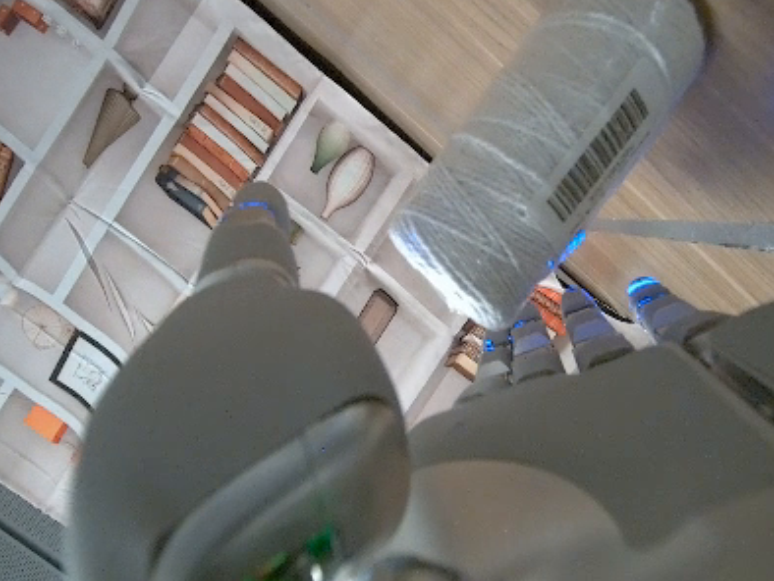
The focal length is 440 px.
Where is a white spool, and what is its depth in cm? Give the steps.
Location: (549, 140)
Endpoints: (488, 90), (616, 188)
Apparent size = sqrt((616 - 488)**2 + (188 - 90)**2) = 161 px
Actual size ~ 4.7 cm
Depth = focal length * actual size / apparent size = 440 * 4.7 / 161 = 12.8 cm
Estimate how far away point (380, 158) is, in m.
0.70
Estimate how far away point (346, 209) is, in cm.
70.7
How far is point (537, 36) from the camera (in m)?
0.13
